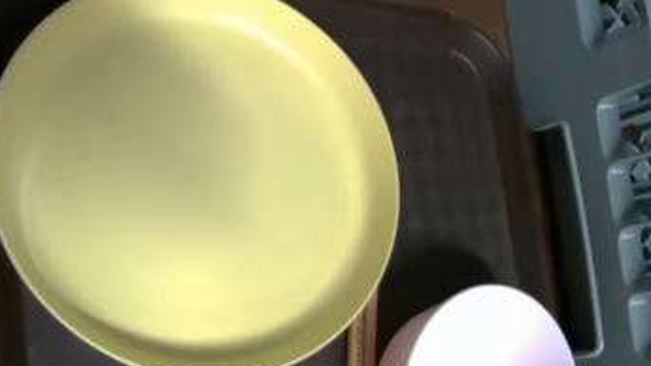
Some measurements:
**distance camera the point at [359, 249]
Give it in cm. A rough figure will do.**
32 cm.

**Which has the larger distance to the camera, the point at [187, 359] or the point at [250, 57]?**
The point at [250, 57].

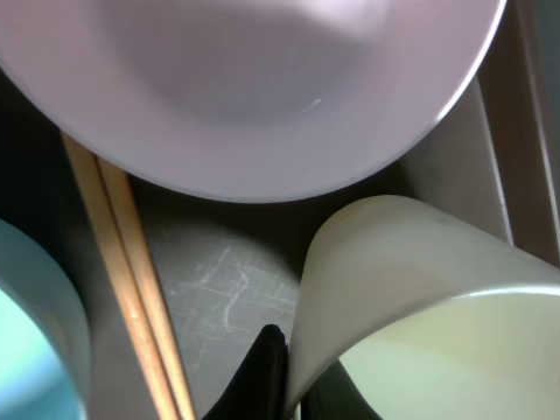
**distance camera the point at [63, 214]
Give it in cm. A rough figure will do.**
12 cm.

**Which has the larger distance to the camera, the point at [226, 247] or the point at [413, 83]?**
The point at [226, 247].

